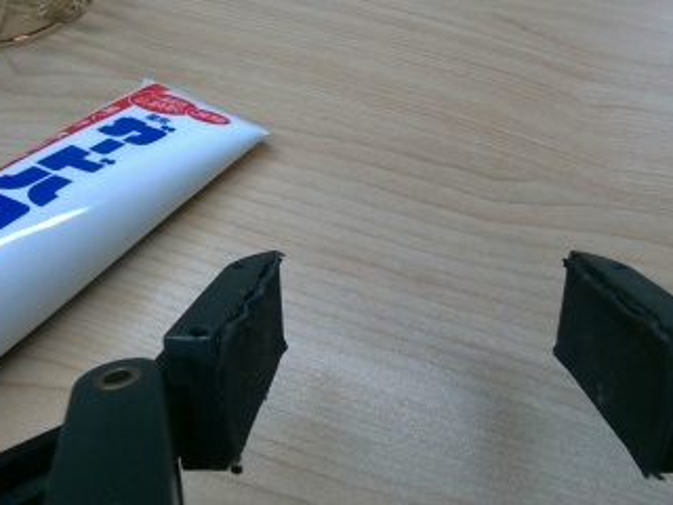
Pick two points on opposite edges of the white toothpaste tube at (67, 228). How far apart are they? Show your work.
Real size ≈ 4.0 cm
Edges: (13, 162), (101, 269)
Size in the image = √((101 − 13)² + (269 − 162)²) = 139 px
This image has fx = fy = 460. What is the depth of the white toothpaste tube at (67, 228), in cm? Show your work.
Distance from the camera = focal length × real size / size in the image = 460 × 4.0 / 139 = 13.2 cm
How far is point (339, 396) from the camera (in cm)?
12.7
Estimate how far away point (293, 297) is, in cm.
14.2
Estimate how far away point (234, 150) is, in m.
0.16
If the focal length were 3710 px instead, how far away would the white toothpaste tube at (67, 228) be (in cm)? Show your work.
Distance from the camera = focal length × real size / size in the image = 3710 × 4.0 / 139 = 106.8 cm
